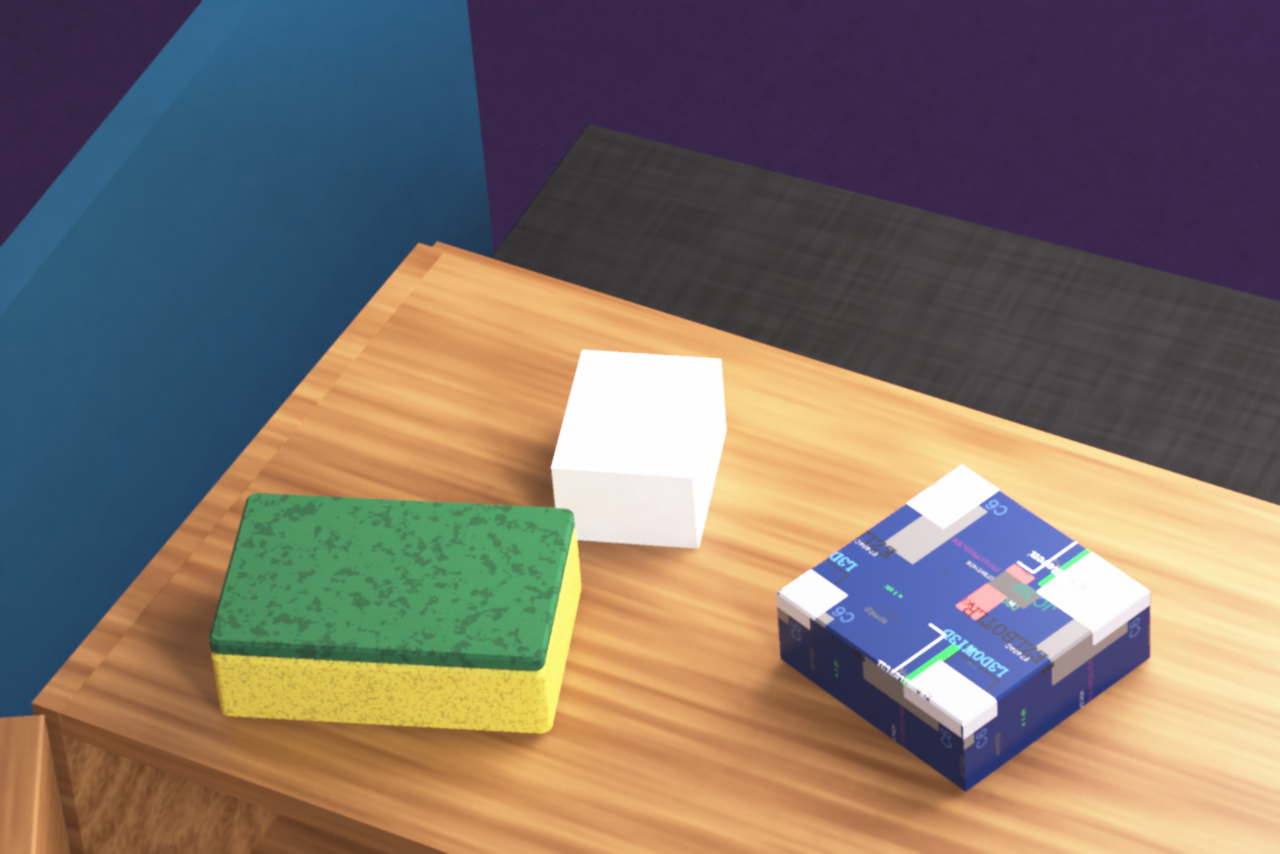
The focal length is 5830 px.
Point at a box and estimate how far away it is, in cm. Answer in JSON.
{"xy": [964, 626], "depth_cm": 165.9}
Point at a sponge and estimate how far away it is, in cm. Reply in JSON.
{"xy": [396, 612], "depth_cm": 167.3}
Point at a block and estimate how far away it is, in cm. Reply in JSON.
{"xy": [640, 447], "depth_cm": 172.3}
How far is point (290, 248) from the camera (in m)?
2.431
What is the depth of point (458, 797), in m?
1.662
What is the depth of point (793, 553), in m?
1.727
